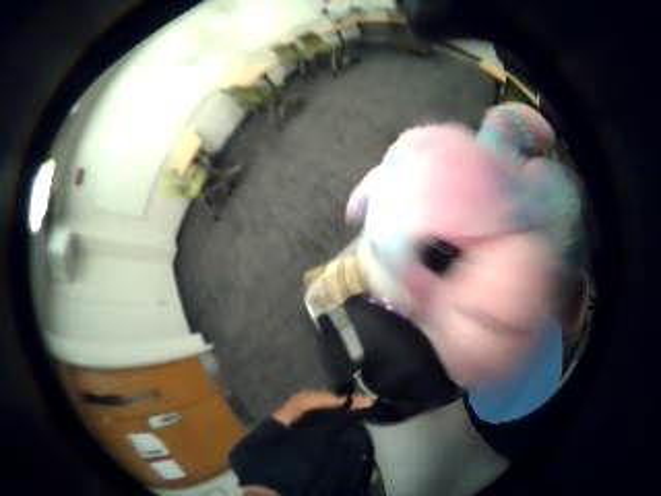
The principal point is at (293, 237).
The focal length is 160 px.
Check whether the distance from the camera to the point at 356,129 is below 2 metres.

yep

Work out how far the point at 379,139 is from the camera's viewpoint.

1.16 metres

